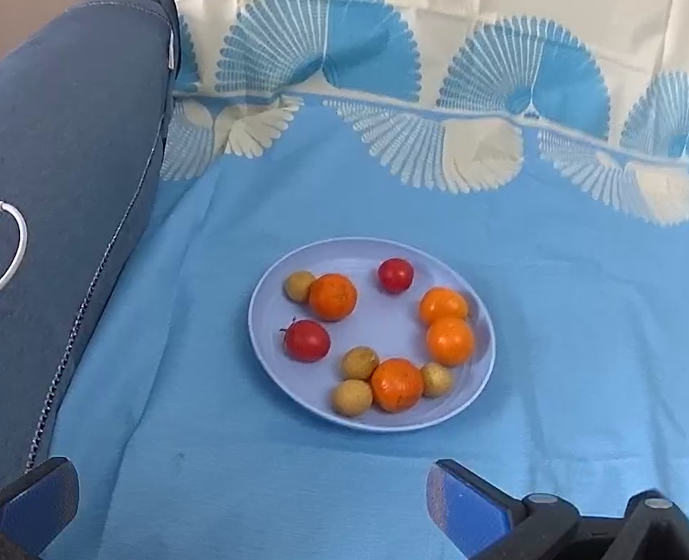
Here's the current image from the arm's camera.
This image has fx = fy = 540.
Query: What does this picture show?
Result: A pale plate holding red, orange and tan round produce sits on a blue cloth with a fan-like pattern, beside a dark blue padded surface, with gripper fingers at the bottom edge.
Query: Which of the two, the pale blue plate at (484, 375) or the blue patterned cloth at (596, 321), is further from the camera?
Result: blue patterned cloth
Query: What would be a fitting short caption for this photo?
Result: Small round fruits and vegetables rest on a pale plate over a blue cloth.
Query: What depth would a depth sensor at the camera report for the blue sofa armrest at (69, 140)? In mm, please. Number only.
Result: 369
